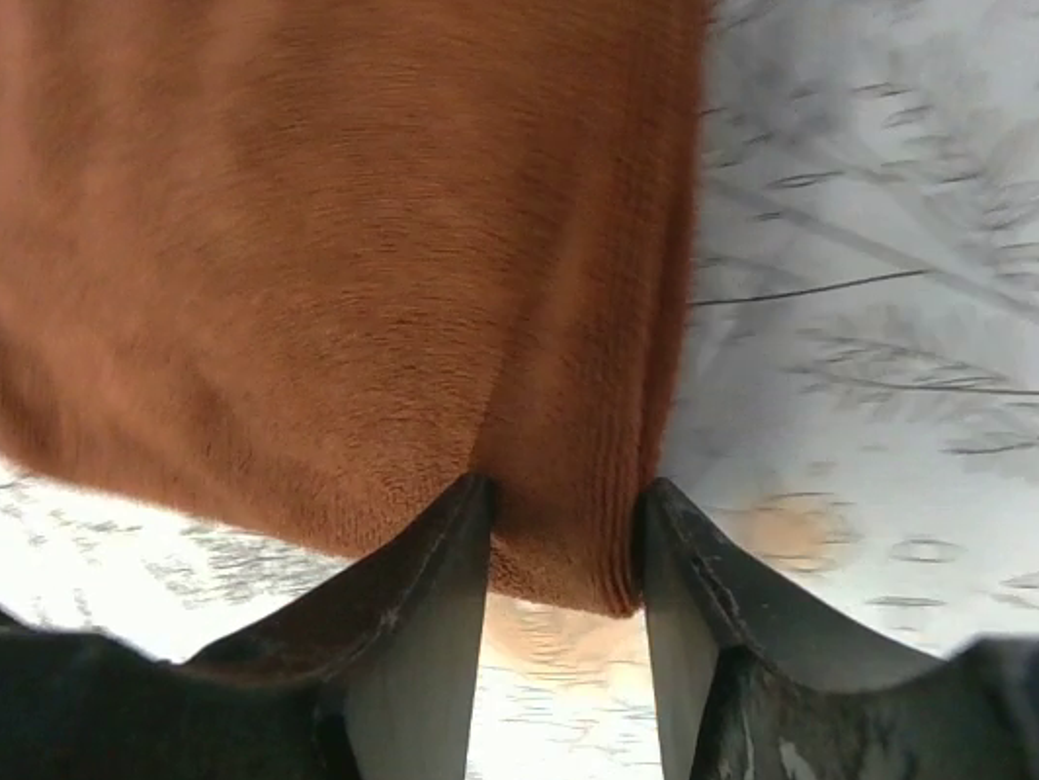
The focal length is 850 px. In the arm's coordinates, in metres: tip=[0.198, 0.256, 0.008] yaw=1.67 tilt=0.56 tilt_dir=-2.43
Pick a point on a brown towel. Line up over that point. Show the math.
Brown towel: pixel (299, 137)
Spot straight below the gripper: (563, 491)
Error right in the image ~ -0.046 m
Error up in the image ~ 0.058 m
Image right, in the arm's axes = (cos(yaw), sin(yaw)) = (cos(1.67), sin(1.67)) = (-0.099, 0.995)
Image up, in the arm's axes = (-sin(yaw), cos(yaw)) = (-0.995, -0.099)
Move = error right * image right + error up * image up = -0.046 * (-0.099, 0.995) + 0.058 * (-0.995, -0.099) = (-0.053, -0.052) m
Target = tip + move = (0.198, 0.256) + (-0.053, -0.052) = (0.145, 0.204) m
Distance to move = sqrt((-0.053)**2 + (-0.052)**2) = 0.074 m
Lined up before moving (within 0.02 m)? 0.074 >= 0.02, so no
